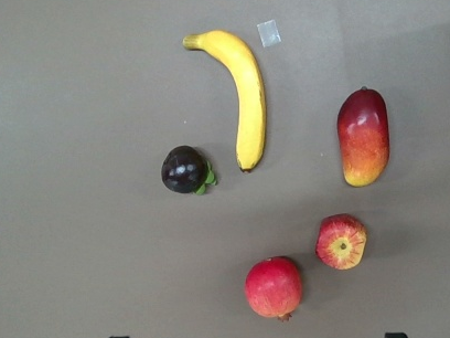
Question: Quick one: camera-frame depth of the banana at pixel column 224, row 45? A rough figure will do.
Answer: ~53cm

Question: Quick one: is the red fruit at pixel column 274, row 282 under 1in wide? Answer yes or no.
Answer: no

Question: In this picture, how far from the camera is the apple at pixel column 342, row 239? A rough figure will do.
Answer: ~54cm

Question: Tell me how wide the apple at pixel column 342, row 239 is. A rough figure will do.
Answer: ~6cm

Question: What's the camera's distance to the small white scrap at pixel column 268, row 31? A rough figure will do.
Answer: ~55cm

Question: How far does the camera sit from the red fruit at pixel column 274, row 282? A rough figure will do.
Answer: ~55cm

